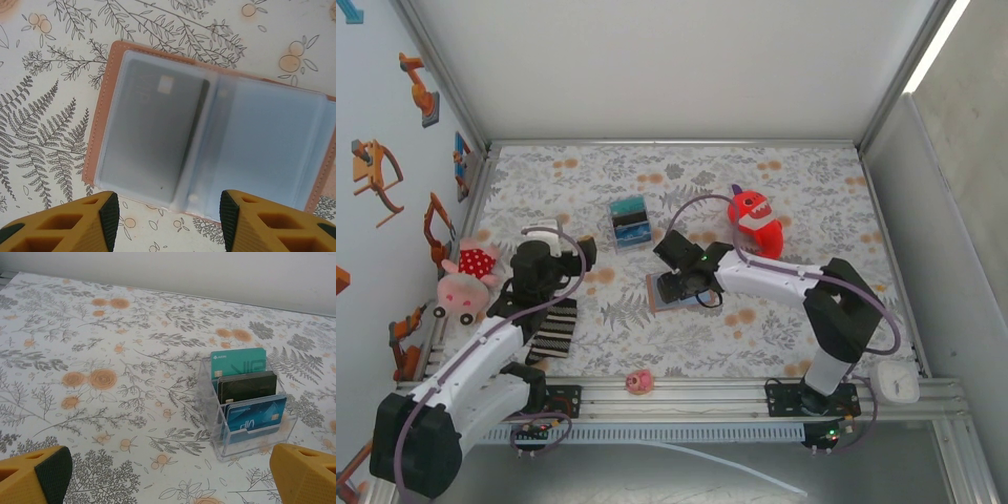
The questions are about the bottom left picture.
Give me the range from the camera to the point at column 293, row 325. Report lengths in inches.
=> 19.2 in, roughly.
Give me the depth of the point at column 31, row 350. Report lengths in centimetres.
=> Approximately 31.8 cm.
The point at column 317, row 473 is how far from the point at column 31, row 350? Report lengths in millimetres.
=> It comes to 367 mm.
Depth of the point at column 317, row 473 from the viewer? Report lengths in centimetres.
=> Depth: 6.5 cm.
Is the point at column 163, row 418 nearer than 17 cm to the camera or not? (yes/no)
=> No
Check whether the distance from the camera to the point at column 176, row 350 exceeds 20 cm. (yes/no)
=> Yes
